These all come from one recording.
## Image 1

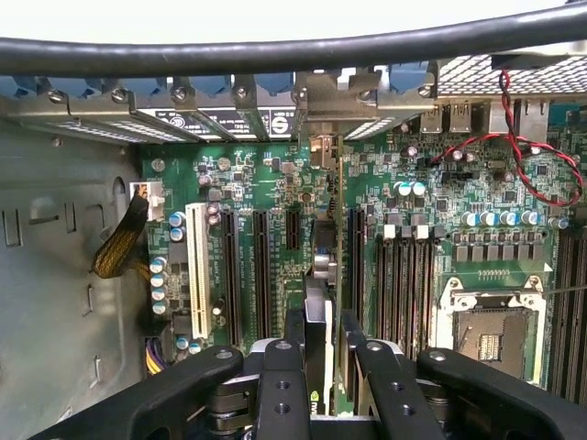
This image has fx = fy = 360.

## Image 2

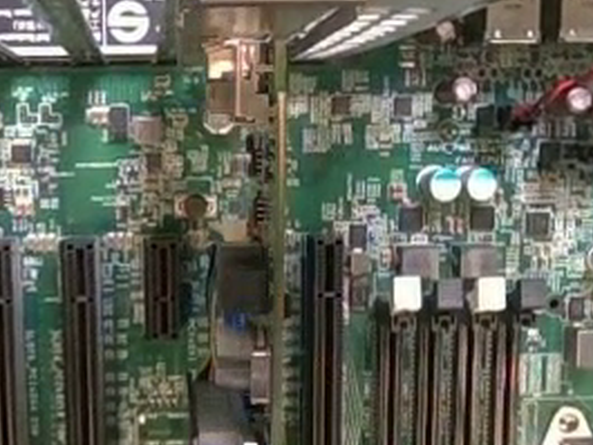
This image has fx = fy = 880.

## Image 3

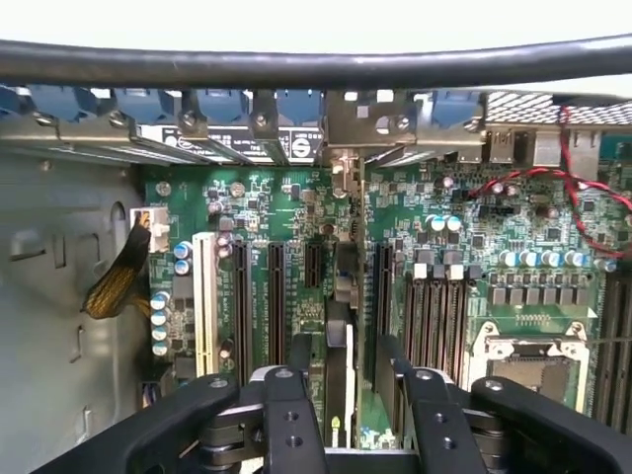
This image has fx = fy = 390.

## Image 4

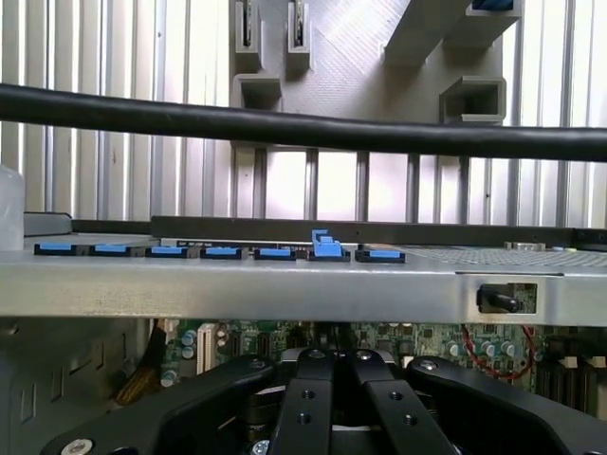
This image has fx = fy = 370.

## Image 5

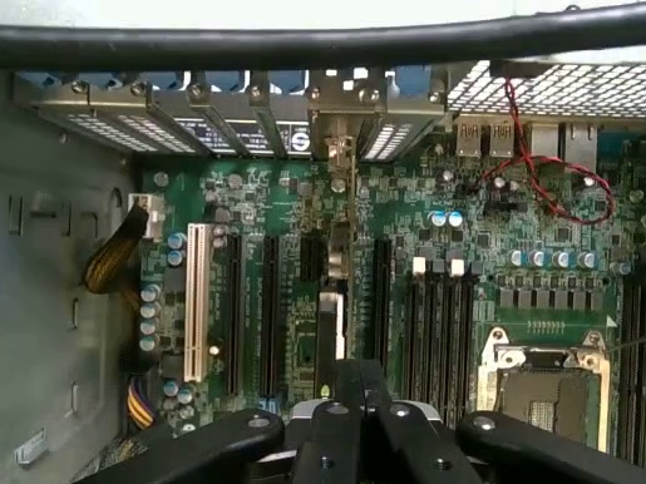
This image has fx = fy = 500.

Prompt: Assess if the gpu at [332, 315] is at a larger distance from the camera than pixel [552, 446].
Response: yes

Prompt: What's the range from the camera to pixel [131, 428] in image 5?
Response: 10.1 in, roughly.

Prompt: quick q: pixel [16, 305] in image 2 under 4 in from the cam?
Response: no

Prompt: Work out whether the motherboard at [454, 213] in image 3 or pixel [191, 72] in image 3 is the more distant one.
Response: That would be the motherboard at [454, 213] in image 3.

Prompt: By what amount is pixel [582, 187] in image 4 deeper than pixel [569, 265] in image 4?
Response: It's 5.7 in deeper.

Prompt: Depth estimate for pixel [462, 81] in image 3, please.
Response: I'd say 2.8 in.

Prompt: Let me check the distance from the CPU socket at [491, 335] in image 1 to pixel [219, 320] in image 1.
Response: Looks like 7.4 in.

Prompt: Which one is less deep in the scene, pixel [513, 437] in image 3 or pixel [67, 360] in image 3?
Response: That's pixel [513, 437] in image 3.

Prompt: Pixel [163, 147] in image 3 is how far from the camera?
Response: Around 5.5 in.

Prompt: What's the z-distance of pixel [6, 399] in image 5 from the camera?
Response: It's about 6.8 in away.

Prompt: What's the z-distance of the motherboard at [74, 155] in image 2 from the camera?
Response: 8.6 in, roughly.

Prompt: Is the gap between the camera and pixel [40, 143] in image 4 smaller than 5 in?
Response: no

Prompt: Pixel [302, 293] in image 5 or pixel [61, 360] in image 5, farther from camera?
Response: Pixel [302, 293] in image 5 is further away.

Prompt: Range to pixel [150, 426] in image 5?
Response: I'd say 8.8 in.

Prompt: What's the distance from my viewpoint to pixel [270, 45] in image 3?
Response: The camera is 2.7 in from pixel [270, 45] in image 3.

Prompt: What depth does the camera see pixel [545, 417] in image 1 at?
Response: Roughly 2.9 in.

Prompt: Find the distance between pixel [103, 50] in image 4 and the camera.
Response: Approximately 11.0 in.

